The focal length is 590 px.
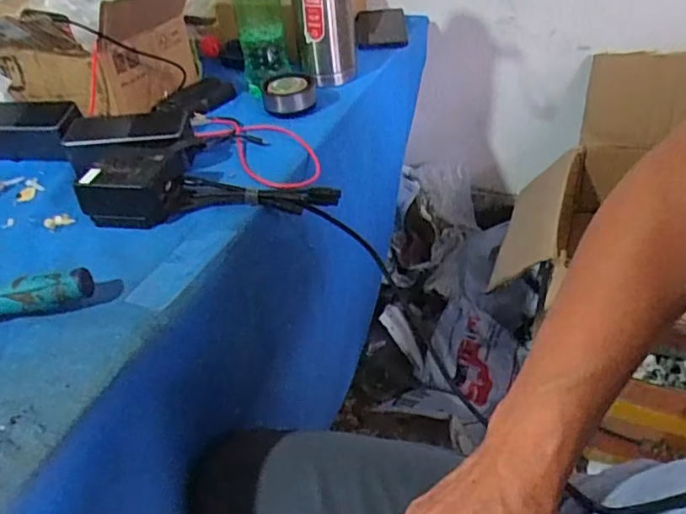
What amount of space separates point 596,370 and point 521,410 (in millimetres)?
49

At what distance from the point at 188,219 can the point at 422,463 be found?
310 millimetres

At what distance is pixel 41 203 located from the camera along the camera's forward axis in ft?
1.988

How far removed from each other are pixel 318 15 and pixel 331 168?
0.244 m

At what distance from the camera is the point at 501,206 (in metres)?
1.175

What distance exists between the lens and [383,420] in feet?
3.482

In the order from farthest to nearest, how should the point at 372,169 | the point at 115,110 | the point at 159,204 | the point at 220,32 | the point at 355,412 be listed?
the point at 355,412 > the point at 372,169 > the point at 220,32 > the point at 115,110 > the point at 159,204

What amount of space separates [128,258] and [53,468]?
0.662 ft

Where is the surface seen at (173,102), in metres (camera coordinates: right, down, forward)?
(-0.214, -0.195, 0.740)

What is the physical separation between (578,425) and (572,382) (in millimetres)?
24

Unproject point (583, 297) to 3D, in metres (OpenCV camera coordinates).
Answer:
(0.145, 0.025, 0.353)

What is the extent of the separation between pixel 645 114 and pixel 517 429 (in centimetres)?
77.4

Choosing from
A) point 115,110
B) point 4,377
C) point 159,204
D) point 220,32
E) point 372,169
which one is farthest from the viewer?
point 372,169

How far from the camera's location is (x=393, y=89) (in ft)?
3.004

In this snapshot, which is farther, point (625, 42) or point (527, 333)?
point (527, 333)

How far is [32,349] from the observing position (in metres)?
0.448

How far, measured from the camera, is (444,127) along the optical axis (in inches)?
43.29

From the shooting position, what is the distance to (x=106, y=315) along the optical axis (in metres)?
0.470

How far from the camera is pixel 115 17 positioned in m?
0.642

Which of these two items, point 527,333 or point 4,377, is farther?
point 527,333

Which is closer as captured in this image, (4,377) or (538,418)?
(538,418)

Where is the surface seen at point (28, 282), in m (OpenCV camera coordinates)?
(-0.249, 0.020, 0.463)

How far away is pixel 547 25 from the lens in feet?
3.046
